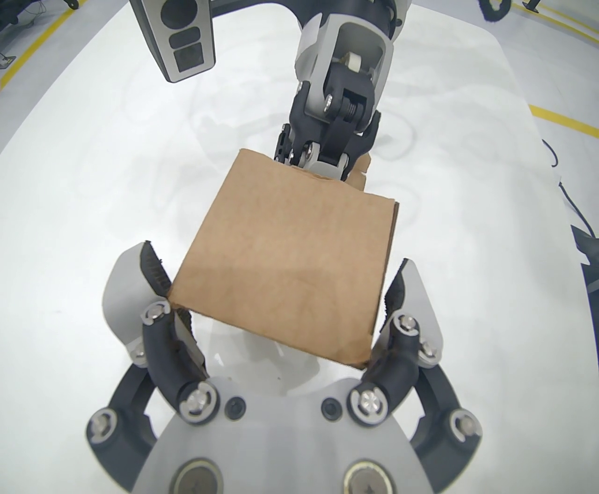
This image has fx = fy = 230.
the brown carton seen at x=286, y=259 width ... 3.1 inches
